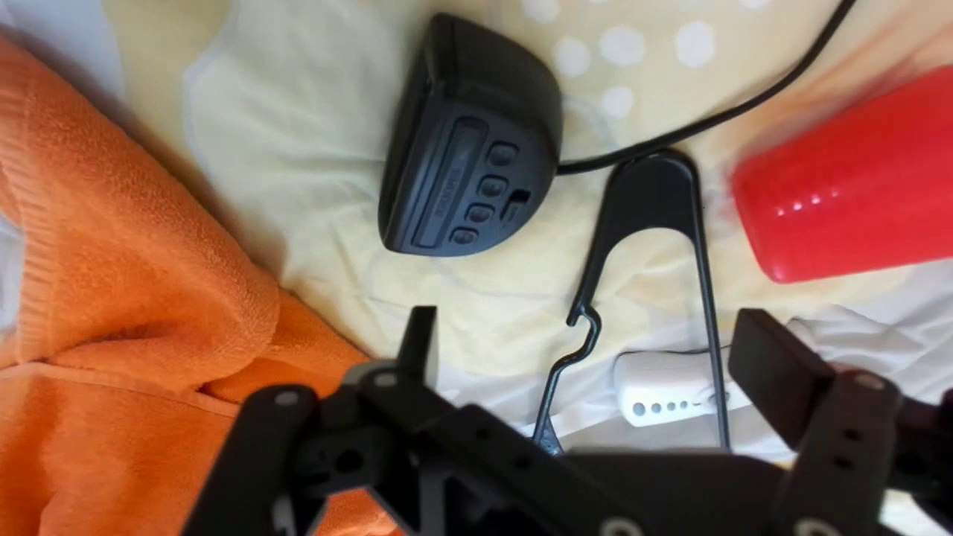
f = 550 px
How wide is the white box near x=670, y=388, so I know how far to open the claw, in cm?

6.1

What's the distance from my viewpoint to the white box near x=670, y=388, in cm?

35.7

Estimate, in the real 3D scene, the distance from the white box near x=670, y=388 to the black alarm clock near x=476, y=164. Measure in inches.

9.0

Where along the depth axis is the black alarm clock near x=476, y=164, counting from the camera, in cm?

20.6

